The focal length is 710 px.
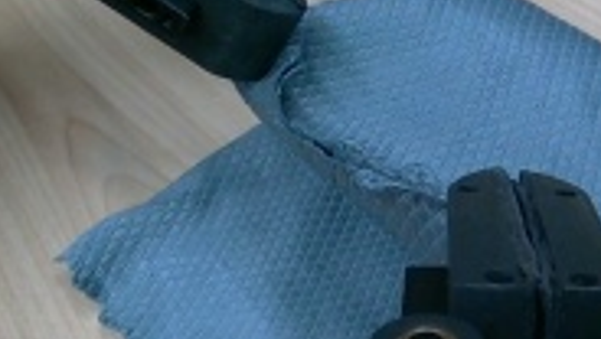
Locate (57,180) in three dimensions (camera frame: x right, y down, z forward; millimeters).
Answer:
(-68, 4, 222)

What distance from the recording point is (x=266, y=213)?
7.40 inches

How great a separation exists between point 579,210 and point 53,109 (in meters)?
0.195

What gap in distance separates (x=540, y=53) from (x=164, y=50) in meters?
0.130

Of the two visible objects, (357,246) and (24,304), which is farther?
(24,304)

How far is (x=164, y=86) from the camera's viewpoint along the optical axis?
237 mm

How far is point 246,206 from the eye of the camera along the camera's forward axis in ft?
0.626

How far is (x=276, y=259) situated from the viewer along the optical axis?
0.180m

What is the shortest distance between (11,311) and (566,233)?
158 mm

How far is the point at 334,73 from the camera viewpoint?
17.4 cm

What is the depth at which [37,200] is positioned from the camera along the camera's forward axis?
0.719 feet

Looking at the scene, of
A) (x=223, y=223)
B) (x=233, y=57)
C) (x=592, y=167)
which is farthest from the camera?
(x=223, y=223)

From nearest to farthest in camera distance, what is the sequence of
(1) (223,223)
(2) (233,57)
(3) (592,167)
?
(3) (592,167)
(2) (233,57)
(1) (223,223)

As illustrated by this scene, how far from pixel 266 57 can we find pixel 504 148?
56 mm

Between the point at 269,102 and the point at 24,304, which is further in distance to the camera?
the point at 24,304

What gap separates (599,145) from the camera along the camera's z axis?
0.460 feet

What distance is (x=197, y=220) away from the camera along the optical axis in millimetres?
193

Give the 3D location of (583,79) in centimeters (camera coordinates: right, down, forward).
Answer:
(6.4, -2.1, 15.5)

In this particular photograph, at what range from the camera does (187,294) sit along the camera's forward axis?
0.596 feet

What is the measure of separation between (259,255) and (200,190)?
2.6cm

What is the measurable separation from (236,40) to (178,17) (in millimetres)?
12

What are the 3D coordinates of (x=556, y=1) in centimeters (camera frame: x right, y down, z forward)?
(8.1, -5.4, 21.6)

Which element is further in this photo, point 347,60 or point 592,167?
point 347,60
